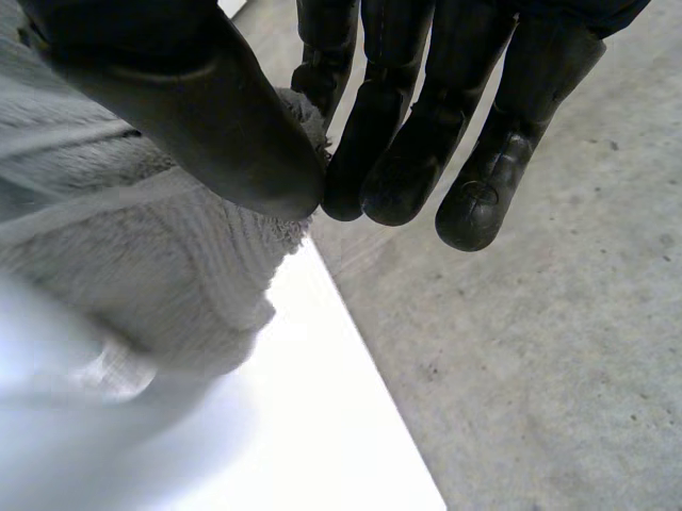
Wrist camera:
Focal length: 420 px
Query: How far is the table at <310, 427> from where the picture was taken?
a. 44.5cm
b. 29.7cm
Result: a
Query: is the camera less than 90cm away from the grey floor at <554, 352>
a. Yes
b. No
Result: a
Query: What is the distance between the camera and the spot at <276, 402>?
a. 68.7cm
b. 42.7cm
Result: b
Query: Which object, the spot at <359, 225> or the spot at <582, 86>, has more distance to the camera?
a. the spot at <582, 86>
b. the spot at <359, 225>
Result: b
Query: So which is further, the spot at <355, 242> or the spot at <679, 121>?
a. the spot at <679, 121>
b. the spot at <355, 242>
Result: b
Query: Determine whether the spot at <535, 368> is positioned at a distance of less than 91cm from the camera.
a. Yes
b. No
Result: a
